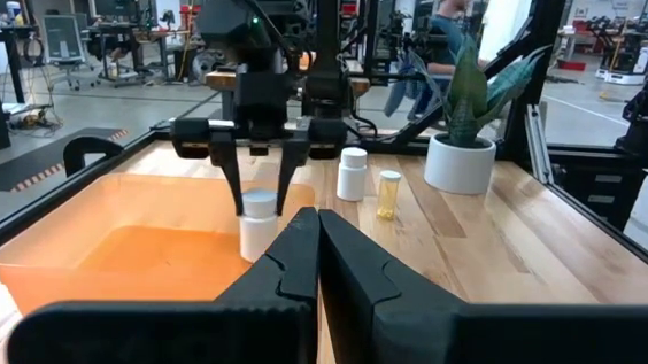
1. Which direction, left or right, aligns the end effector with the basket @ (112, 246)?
Left
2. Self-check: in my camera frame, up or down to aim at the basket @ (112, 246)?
Down
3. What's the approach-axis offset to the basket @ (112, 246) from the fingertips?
0.271 metres
